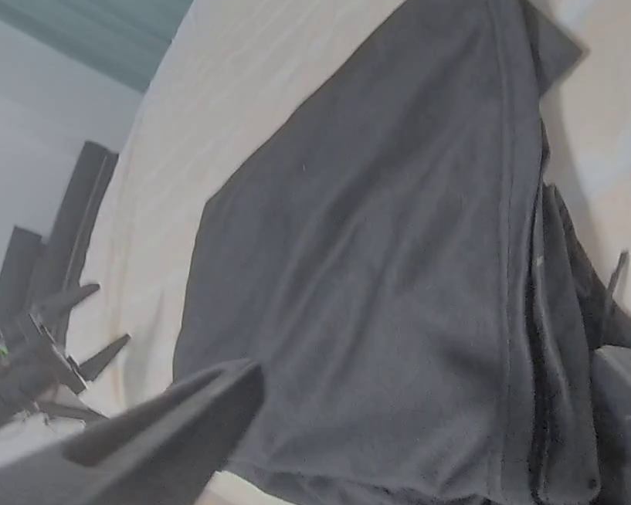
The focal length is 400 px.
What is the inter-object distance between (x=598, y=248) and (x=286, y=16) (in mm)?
427

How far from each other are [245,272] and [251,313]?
33 mm

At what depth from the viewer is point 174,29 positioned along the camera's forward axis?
79.36 inches

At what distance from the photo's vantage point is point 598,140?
0.365 feet

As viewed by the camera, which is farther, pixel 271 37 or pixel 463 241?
pixel 271 37

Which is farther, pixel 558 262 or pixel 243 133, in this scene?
pixel 243 133

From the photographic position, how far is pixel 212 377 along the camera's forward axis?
0.10 meters

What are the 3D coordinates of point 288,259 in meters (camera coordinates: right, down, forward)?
(-0.015, 0.004, 0.230)

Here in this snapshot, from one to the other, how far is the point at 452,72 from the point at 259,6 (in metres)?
0.49

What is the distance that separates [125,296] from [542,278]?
0.61 metres

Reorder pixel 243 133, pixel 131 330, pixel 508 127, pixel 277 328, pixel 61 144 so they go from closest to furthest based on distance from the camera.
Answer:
pixel 508 127 < pixel 277 328 < pixel 243 133 < pixel 131 330 < pixel 61 144

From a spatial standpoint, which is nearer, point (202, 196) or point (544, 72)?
point (544, 72)

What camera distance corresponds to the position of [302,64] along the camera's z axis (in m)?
0.33

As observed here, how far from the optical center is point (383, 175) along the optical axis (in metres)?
0.18

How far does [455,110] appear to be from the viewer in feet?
0.52

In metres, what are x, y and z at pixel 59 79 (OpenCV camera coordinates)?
(-1.664, -0.970, 2.243)

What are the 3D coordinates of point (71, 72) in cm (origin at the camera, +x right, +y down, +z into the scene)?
(-162.0, -103.6, 228.8)

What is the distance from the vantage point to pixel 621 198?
0.10m

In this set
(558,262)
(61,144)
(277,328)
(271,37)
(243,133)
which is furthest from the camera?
(61,144)

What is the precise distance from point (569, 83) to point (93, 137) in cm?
276.7

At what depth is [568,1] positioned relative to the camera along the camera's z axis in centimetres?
12.8

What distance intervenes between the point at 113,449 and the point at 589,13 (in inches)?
8.01

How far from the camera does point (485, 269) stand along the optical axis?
0.12m
